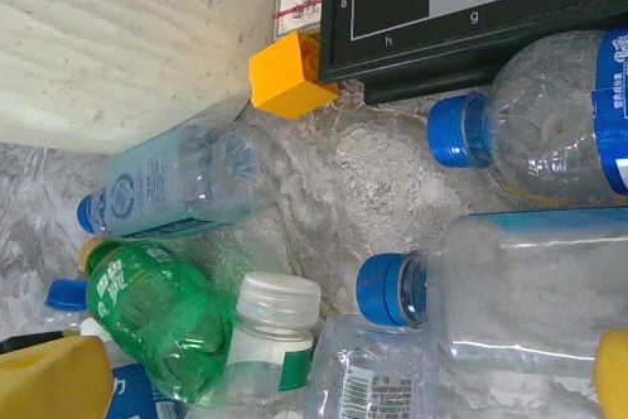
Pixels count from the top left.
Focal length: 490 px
If a flashlight at the green bottle at x=158, y=306 were aimed straight at the small yellow cube at x=284, y=72, which way across the photo would its beam point, right or left?
right
From the camera's view, does putting your hand on the left side of the small yellow cube at x=284, y=72 and pushing move the small yellow cube at x=284, y=72 toward the green bottle at x=158, y=306?
no
